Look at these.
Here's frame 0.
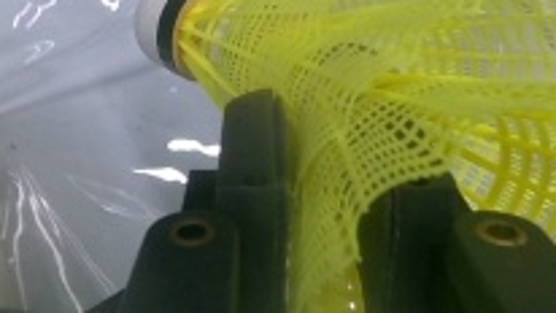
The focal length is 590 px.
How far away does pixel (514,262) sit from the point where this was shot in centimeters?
6.7 centimeters

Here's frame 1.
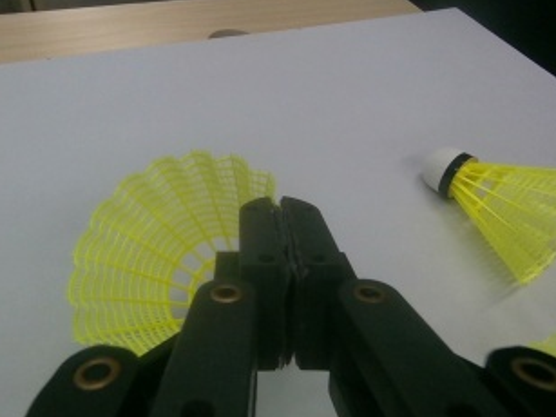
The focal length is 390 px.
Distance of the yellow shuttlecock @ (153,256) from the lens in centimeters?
16.3 centimeters

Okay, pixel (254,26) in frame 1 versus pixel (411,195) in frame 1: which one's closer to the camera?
pixel (411,195) in frame 1

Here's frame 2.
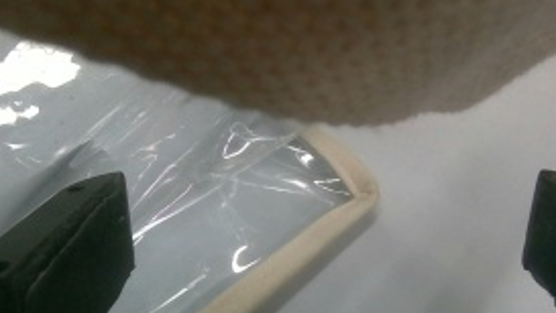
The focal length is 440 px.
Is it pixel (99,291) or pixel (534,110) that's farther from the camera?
pixel (534,110)

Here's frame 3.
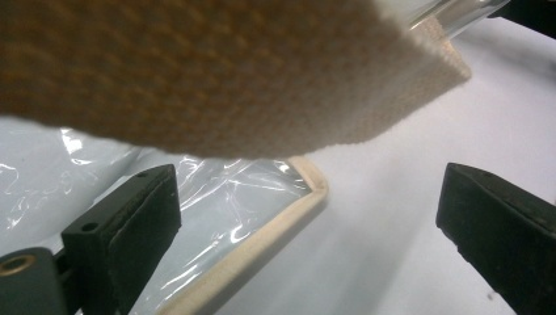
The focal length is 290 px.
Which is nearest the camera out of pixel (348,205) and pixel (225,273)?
pixel (225,273)

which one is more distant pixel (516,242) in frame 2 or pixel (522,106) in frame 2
pixel (522,106) in frame 2

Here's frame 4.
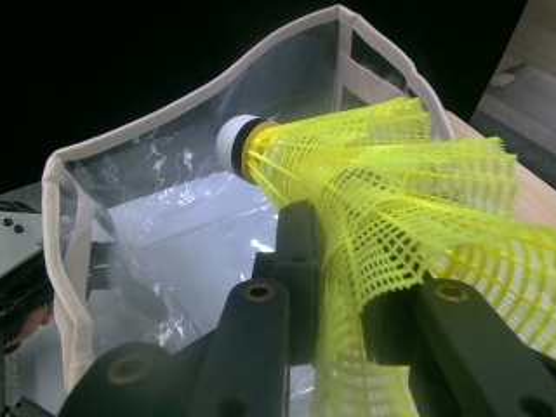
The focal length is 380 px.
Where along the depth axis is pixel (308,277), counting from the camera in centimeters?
7.6 centimeters

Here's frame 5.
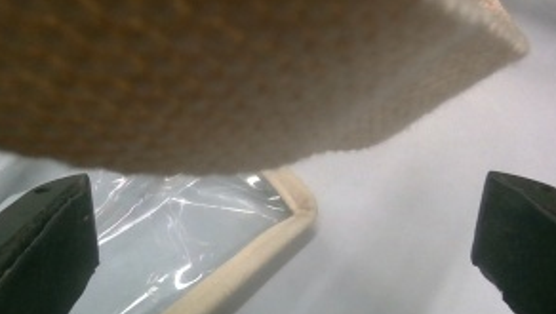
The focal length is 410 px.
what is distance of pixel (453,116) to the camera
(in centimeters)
24.7 centimeters

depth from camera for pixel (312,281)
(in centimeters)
15.5 centimeters

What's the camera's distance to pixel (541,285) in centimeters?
7.4 centimeters

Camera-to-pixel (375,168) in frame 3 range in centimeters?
19.6 centimeters

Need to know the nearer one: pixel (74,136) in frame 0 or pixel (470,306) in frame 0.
pixel (470,306) in frame 0

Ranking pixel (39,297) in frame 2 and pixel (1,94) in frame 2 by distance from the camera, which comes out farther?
pixel (1,94) in frame 2

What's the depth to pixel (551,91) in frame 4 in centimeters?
165.2 centimeters

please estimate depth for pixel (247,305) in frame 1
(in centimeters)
7.0 centimeters

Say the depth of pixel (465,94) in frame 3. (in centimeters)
28.7 centimeters

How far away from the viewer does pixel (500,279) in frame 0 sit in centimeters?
6.4 centimeters

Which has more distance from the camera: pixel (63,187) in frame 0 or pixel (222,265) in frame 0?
pixel (63,187) in frame 0

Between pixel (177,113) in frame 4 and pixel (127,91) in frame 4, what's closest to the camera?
pixel (177,113) in frame 4

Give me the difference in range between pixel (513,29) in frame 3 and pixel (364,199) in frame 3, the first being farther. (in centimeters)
26.6 centimeters

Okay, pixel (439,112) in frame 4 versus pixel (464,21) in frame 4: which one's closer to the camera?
pixel (439,112) in frame 4

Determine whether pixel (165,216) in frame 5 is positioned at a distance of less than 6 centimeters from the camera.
nope

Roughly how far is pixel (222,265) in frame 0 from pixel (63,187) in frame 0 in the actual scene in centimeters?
17.0 centimeters

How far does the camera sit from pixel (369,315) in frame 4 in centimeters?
7.4 centimeters

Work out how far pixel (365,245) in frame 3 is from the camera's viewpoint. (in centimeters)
15.6 centimeters

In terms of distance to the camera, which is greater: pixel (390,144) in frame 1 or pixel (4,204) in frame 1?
pixel (390,144) in frame 1

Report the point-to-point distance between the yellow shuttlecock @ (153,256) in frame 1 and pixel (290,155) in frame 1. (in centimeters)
11.1 centimeters

